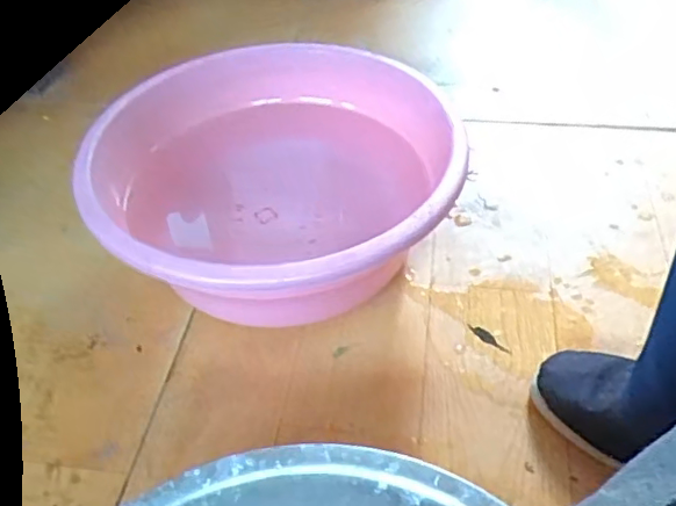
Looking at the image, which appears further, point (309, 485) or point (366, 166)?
point (366, 166)

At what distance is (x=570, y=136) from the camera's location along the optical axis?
2.805ft

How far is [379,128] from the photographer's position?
2.544ft

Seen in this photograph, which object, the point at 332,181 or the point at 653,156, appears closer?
the point at 332,181

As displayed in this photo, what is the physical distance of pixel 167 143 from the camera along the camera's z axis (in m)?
0.733

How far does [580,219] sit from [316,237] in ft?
1.012

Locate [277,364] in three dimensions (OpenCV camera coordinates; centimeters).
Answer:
(-5.8, 10.7, 62.7)

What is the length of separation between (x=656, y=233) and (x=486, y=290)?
216mm

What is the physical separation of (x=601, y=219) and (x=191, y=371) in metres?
0.486

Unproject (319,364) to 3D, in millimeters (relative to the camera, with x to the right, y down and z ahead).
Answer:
(-17, 107, 626)

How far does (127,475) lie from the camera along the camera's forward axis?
0.561 meters

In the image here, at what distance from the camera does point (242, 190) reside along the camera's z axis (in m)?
0.737

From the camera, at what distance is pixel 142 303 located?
681 millimetres

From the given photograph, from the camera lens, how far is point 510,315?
66.2cm

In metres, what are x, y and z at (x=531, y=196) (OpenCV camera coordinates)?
(0.231, -0.067, 0.785)

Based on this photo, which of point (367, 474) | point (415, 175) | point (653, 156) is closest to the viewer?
point (367, 474)

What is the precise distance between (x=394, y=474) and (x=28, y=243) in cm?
57.4

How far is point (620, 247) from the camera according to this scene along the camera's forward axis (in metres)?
0.725

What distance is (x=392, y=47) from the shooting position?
120.7 cm

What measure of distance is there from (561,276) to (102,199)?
0.470 m

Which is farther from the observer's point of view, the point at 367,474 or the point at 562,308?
the point at 562,308

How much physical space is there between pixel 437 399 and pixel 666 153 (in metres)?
0.486

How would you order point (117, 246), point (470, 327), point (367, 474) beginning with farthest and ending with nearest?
point (470, 327) > point (117, 246) > point (367, 474)
